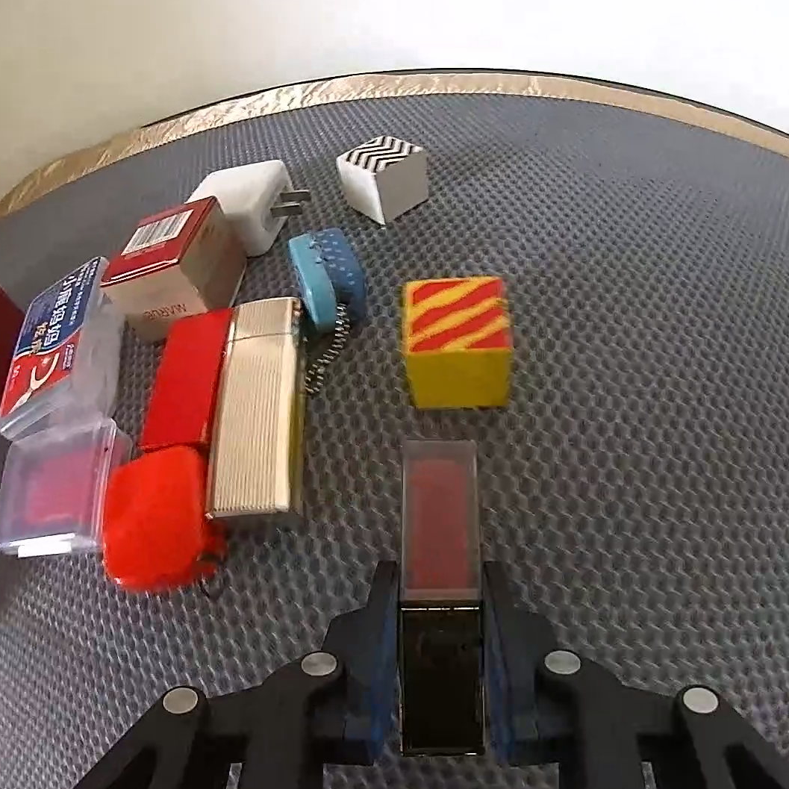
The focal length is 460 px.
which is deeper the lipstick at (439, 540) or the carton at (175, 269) the carton
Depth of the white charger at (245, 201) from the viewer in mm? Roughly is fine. 169 mm
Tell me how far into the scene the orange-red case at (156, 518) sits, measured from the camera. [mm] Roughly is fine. 124 mm
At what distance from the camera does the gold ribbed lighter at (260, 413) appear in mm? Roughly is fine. 135 mm
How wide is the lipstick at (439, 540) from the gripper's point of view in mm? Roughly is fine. 18 mm
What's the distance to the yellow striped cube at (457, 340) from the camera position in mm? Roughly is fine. 124 mm
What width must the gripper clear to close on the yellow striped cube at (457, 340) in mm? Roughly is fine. 31 mm
